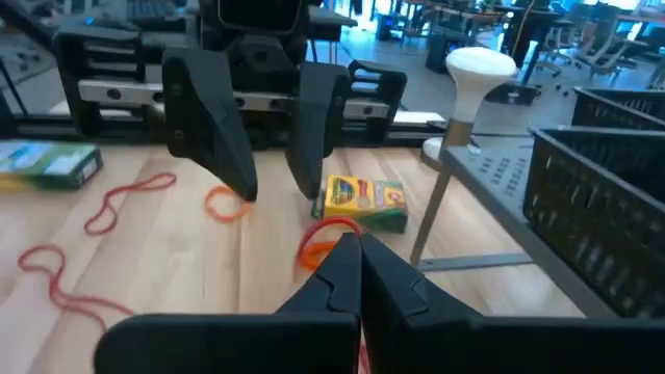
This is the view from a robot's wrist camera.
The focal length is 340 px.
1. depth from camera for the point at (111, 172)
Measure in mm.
Roughly 440 millimetres.
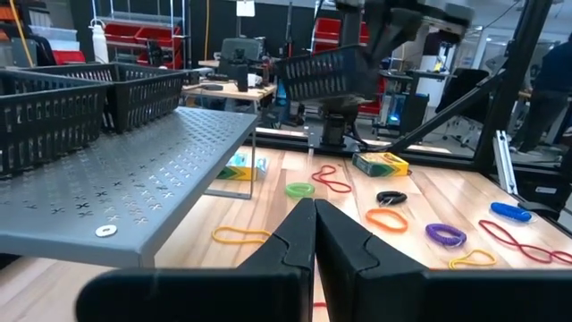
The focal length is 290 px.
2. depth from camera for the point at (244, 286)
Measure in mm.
Roughly 35 millimetres.
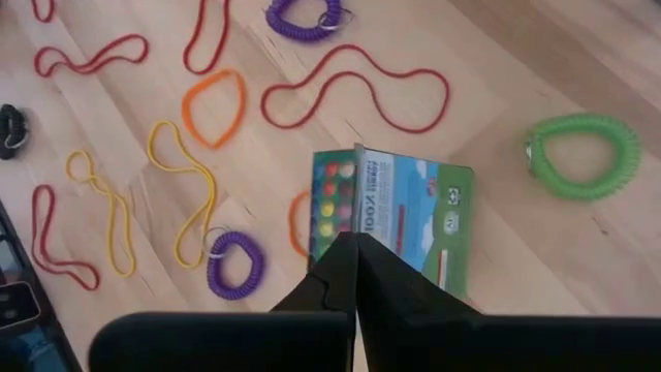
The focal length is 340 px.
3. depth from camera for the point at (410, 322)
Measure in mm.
Roughly 56 millimetres.
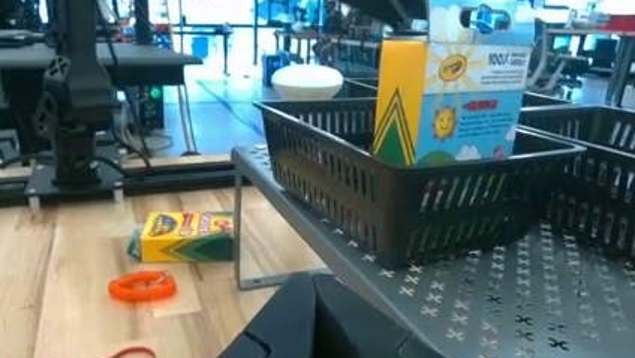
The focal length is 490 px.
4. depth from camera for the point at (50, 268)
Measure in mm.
Roughly 460 millimetres.
